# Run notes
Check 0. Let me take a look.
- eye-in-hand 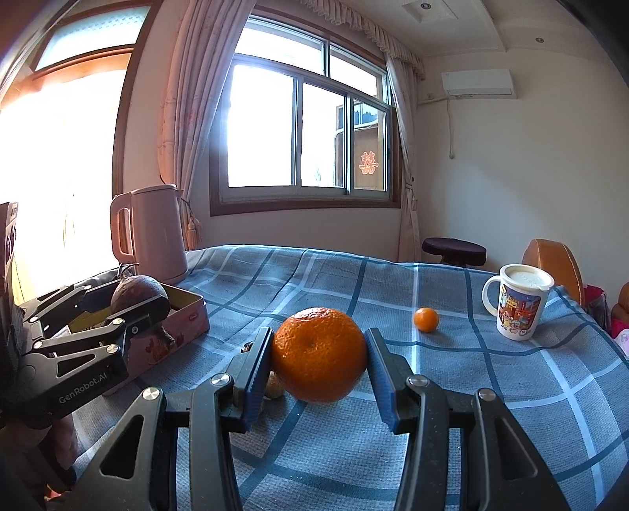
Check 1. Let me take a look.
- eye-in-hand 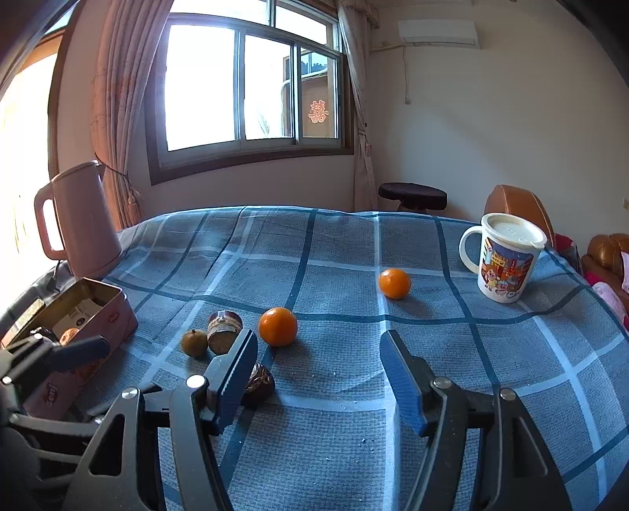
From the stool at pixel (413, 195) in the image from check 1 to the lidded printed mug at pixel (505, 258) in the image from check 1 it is 169.7 centimeters.
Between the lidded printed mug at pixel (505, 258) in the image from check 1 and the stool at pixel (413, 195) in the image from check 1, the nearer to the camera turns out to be the lidded printed mug.
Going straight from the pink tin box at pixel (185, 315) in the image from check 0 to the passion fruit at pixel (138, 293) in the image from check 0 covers 15.2 centimeters.
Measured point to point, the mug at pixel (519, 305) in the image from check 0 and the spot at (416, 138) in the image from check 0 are 260.3 centimeters apart.
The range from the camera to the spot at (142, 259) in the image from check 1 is 36.6 centimeters.
